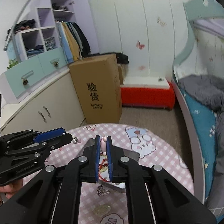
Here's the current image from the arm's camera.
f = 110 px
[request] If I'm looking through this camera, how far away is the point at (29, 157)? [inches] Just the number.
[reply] 3.3
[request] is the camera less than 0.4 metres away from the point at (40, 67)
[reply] nope
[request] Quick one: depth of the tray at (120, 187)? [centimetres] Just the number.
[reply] 17.3
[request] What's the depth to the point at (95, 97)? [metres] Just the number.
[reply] 1.153
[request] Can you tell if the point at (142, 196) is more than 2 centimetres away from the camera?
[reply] yep
